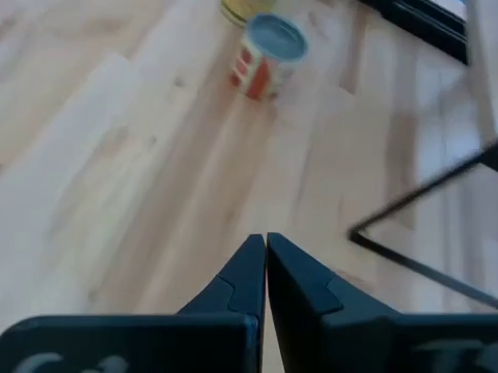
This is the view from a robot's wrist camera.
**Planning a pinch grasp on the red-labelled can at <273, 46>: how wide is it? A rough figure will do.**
6 cm

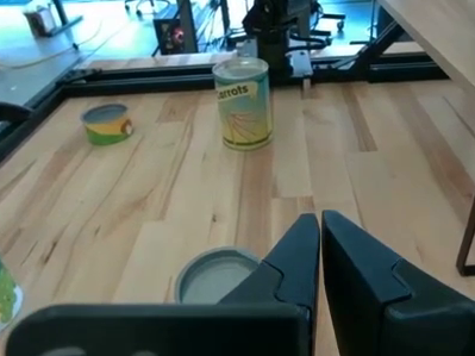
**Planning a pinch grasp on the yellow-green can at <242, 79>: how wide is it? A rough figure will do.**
6 cm

